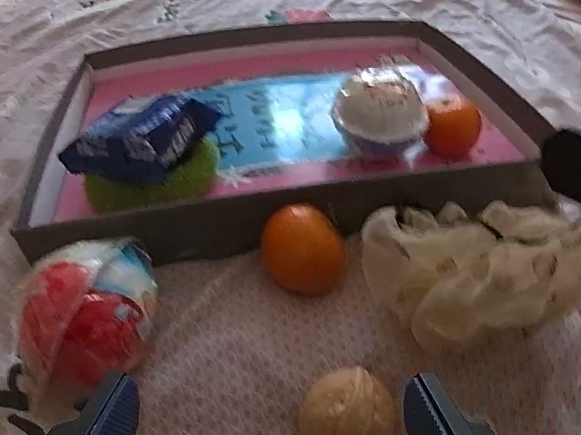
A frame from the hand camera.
Q: With y growing downward, would a filter keeping objects whose y is greater than the y of the orange near <302, 242> keep the blue snack packet near <139, 141>?
A: no
Q: Horizontally speaking, is the blue snack packet near <139, 141> between the orange near <302, 242> and the left edge of the image?
A: yes
Q: Cropping steadily from the left border, which object starts losing pixels first: the orange near <302, 242> or the blue snack packet near <139, 141>?
A: the blue snack packet
